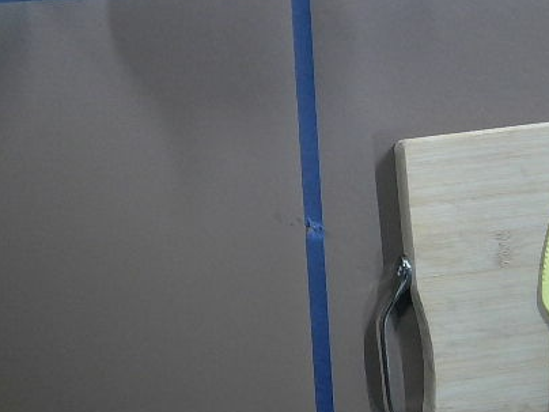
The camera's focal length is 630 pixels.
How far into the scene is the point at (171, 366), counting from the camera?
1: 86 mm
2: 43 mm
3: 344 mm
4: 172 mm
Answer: 3
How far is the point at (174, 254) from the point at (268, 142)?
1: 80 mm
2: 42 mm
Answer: 1
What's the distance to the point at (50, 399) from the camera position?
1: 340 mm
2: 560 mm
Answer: 1
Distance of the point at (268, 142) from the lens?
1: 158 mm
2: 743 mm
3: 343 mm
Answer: 3
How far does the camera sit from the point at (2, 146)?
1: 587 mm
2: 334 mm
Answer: 2
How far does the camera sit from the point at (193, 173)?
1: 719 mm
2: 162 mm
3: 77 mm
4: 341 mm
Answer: 4
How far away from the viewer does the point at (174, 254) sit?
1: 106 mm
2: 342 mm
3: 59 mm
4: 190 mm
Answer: 2
